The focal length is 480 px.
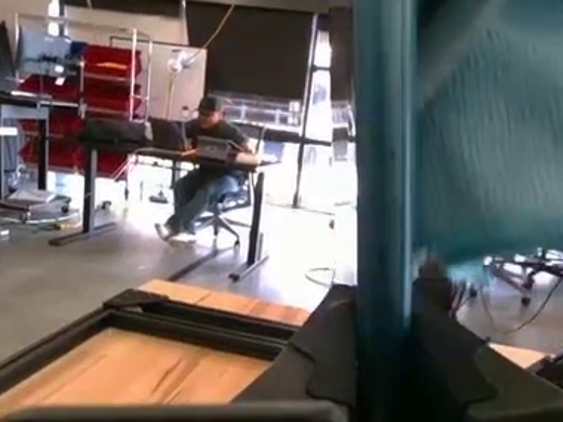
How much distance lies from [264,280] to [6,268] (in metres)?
1.723

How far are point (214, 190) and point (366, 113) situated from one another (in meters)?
3.722

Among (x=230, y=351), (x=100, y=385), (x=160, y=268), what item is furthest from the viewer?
(x=160, y=268)

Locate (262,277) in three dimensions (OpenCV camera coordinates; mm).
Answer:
(-123, 473, 3415)

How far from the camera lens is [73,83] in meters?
4.590

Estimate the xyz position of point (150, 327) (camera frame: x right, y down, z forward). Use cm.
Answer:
(-16.9, 15.3, 64.2)

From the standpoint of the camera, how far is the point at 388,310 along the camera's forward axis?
0.252 ft

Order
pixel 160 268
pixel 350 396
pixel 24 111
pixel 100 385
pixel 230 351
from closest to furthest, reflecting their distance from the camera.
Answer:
pixel 350 396, pixel 100 385, pixel 230 351, pixel 160 268, pixel 24 111

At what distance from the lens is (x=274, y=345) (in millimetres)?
602

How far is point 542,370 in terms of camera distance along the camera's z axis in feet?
1.681

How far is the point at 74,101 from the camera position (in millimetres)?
4586

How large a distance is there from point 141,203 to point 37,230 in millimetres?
897

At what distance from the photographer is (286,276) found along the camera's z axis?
3461mm

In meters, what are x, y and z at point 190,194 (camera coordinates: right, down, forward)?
(-0.691, -0.122, 3.807)

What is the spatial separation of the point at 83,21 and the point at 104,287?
8.776 feet

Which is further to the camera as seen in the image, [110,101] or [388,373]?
[110,101]

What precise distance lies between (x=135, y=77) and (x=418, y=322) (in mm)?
4742

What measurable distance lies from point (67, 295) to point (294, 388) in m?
3.289

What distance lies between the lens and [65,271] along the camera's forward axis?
11.294 ft

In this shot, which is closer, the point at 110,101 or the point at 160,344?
the point at 160,344

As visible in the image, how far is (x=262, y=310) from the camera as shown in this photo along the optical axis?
719 mm

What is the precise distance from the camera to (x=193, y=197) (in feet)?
12.440

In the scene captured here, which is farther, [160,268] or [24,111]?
[24,111]
